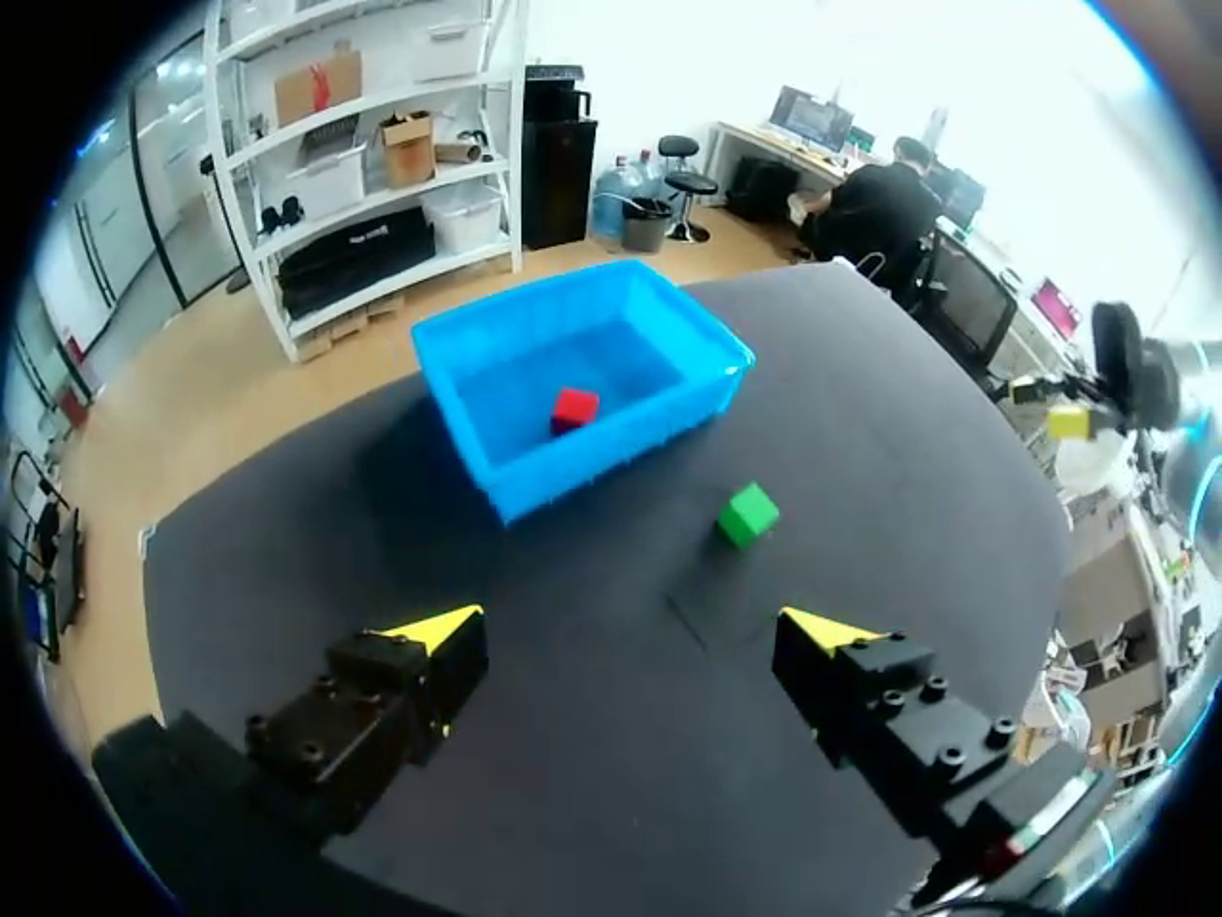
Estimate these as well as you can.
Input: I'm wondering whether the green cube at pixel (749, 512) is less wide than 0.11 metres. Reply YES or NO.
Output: YES.
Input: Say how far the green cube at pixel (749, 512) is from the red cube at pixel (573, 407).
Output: 0.148 metres.
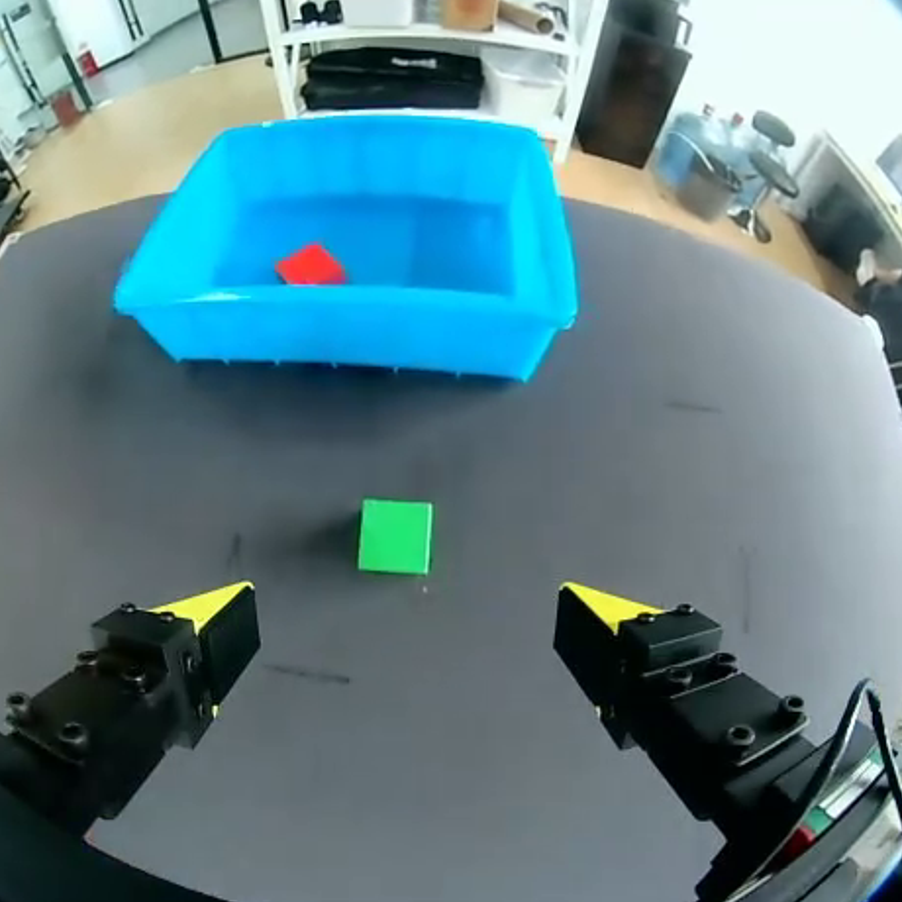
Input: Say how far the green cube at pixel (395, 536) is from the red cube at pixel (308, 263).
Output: 0.156 metres.
